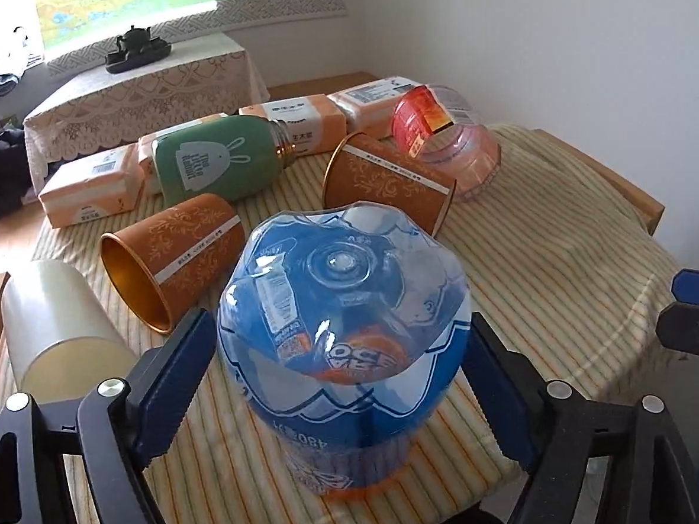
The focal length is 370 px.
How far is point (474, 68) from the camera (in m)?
1.088
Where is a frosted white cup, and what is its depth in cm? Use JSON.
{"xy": [63, 341], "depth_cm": 12.0}
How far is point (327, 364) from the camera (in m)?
0.067
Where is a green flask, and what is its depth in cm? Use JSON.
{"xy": [231, 157], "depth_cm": 28.6}
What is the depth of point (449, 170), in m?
0.291
